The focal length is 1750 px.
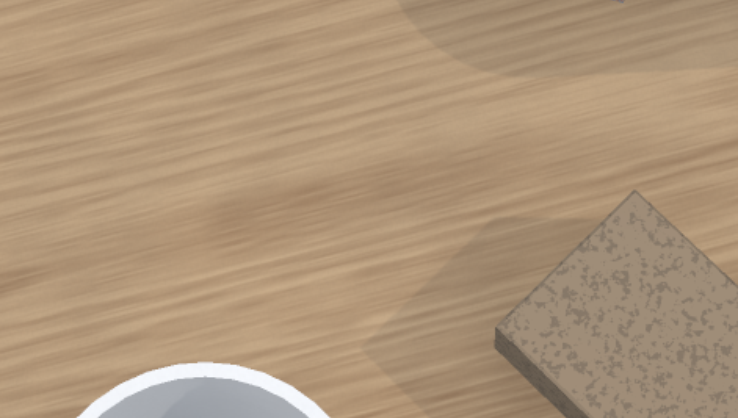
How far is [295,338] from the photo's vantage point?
46.9 centimetres

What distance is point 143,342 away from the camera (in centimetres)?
47.1

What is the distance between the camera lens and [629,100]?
0.479 metres

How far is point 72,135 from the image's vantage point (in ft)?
1.596

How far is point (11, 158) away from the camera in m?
0.486

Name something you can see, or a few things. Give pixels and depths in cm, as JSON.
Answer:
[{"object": "box", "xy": [660, 360], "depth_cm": 42.8}]

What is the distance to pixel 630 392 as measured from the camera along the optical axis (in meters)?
0.427
